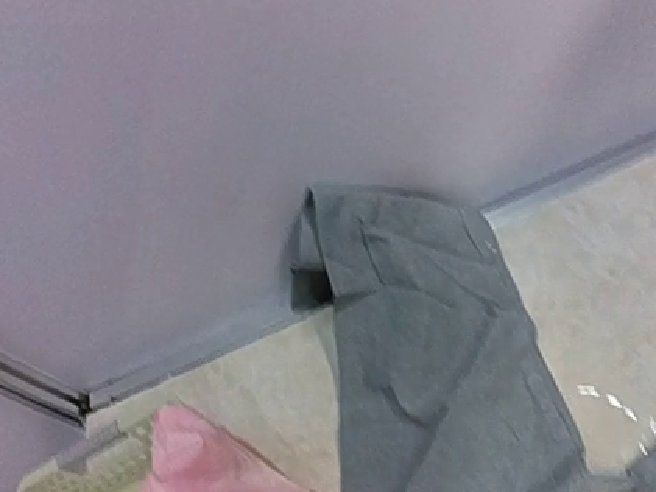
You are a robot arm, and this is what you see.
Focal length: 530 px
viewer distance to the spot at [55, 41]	10in
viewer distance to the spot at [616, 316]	14in
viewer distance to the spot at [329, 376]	17in
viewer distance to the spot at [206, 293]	18in
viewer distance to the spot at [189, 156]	14in
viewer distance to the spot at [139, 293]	18in
